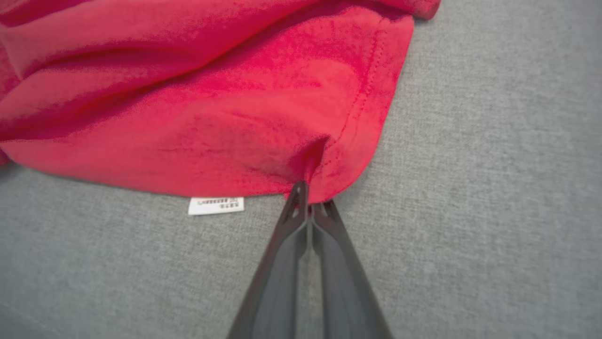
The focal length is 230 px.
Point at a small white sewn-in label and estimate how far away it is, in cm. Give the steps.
Location: (216, 206)
Endpoints: (188, 206), (244, 205)
Size in pixels = √((244 - 188)² + (206 - 205)²) = 56 px
True size ≈ 2.7 cm
Depth = focal length · true size / size in pixels = 230 · 2.7 / 56 = 11.1 cm
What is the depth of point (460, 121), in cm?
10.8
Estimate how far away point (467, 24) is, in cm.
13.6
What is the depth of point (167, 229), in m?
0.11
